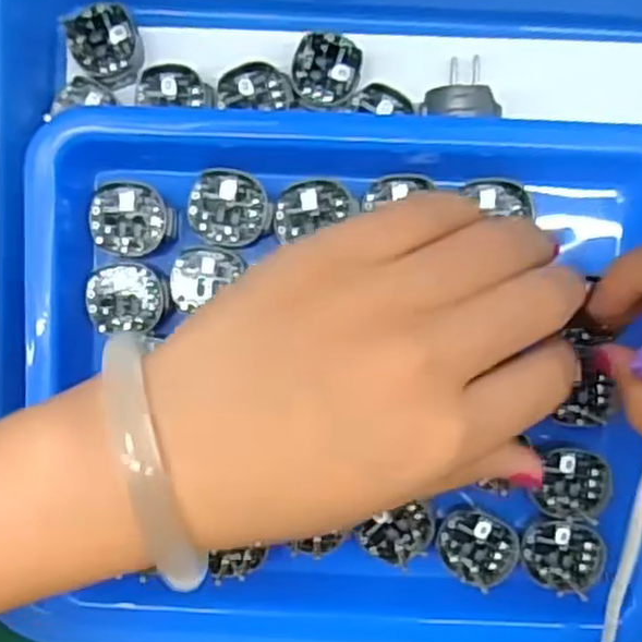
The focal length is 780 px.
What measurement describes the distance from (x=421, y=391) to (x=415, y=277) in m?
0.028

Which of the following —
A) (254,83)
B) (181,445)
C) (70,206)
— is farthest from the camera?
(254,83)

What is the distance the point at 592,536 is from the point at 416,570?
0.063 meters

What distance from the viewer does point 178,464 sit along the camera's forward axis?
6.99 inches

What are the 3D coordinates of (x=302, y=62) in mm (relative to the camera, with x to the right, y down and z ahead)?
(-7, -94, 295)

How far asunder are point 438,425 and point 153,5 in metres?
0.212

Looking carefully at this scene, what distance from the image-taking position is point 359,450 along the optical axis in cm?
18.6

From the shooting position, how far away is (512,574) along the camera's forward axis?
27.3cm

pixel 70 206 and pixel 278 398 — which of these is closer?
pixel 278 398

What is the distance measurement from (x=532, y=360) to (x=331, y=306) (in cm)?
5.7

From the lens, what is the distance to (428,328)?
0.617ft

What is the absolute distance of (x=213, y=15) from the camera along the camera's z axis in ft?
1.057

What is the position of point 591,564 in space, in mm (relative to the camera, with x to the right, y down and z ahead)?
(96, 87, 274)

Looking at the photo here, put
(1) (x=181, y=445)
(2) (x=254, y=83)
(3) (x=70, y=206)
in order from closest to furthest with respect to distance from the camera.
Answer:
(1) (x=181, y=445) < (3) (x=70, y=206) < (2) (x=254, y=83)

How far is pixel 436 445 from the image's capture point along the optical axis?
0.186 meters

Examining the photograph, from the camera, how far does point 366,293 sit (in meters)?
0.191

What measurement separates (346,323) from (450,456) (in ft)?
0.134

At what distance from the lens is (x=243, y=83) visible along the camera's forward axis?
29.6 cm

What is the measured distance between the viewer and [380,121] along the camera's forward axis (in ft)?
0.961

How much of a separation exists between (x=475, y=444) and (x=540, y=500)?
99mm

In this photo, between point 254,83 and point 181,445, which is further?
point 254,83

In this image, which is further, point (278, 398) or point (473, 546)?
point (473, 546)

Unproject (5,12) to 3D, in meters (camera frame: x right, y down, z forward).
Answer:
(-0.109, -0.106, 0.274)
